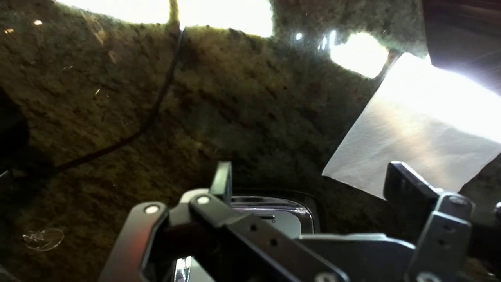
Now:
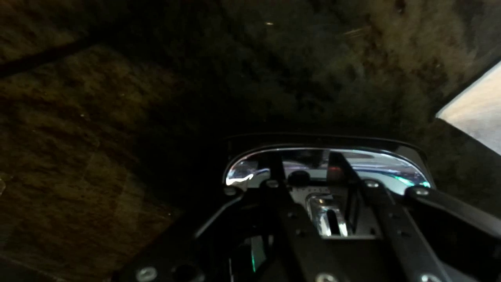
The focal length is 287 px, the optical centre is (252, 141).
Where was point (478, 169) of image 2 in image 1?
[383, 214]
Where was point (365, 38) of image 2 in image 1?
[260, 133]
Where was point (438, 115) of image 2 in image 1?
[323, 173]
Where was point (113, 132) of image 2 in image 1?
[130, 195]
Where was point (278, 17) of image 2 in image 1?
[211, 126]
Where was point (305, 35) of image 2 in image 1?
[228, 134]
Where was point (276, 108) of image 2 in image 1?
hidden
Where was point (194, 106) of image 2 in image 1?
[176, 176]
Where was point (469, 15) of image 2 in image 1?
[311, 118]
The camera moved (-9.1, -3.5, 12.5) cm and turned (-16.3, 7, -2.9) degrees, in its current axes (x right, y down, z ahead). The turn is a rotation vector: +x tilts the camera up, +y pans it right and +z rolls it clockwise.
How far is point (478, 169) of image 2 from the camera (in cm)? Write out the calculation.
In image 1: (383, 214)
Lens distortion: small
With the camera's turn undone = (383, 214) rotated by (16.3, -7, 2.9) degrees = (338, 135)
Shift in x = 338 − 478 = -140 px
Pixels from centre = 338 − 252 = 86 px
Depth = (focal length × move right − pixels from centre × move ahead) ÷ shift = (287 × (-9.1) − 86 × 12.5) ÷ (-140) = (-2611.7 − 1075) ÷ (-140) = -3686.7 ÷ (-140) = 26.3 cm
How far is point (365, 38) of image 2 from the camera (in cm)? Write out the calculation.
In image 1: (260, 133)
Lens distortion: small
With the camera's turn undone = (260, 133) rotated by (16.3, -7, 2.9) degrees = (227, 48)
Shift in x = 227 − 365 = -138 px
Pixels from centre = 227 − 252 = -25 px
Depth = (focal length × move right − pixels from centre × move ahead) ÷ shift = (287 × (-9.1) − (-25) × 12.5) ÷ (-138) = (-2611.7 − (-312.5)) ÷ (-138) = -2299.2 ÷ (-138) = 16.7 cm
